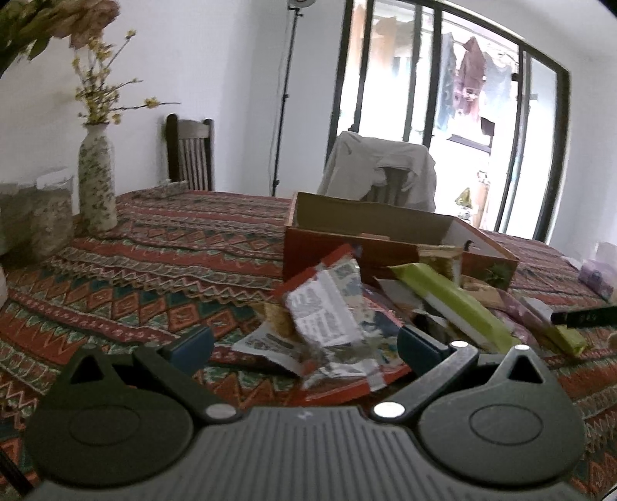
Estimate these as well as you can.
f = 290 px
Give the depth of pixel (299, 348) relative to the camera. Pixel (299, 348) lies at roughly 22.1 cm from the camera.
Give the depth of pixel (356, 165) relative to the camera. Pixel (356, 165) lies at roughly 125.8 cm from the camera.
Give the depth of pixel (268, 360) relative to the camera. Pixel (268, 360) lies at roughly 22.2 cm from the camera.
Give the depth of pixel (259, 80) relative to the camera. Pixel (259, 80) lies at roughly 172.0 cm from the camera.
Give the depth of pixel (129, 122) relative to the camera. Pixel (129, 122) lies at roughly 59.7 cm from the camera.
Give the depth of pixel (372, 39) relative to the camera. Pixel (372, 39) lies at roughly 177.6 cm from the camera.
